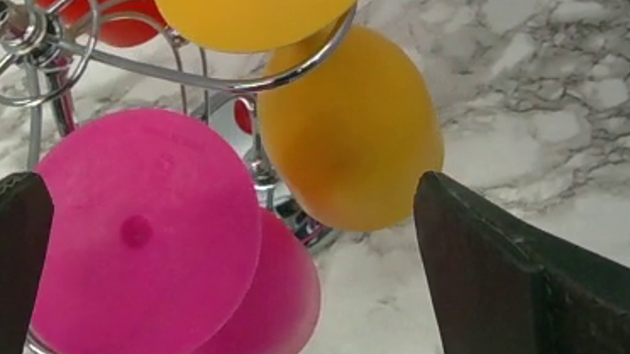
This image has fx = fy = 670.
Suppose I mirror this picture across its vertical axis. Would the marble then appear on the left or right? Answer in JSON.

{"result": "left"}

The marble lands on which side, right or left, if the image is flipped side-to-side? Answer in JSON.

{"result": "left"}

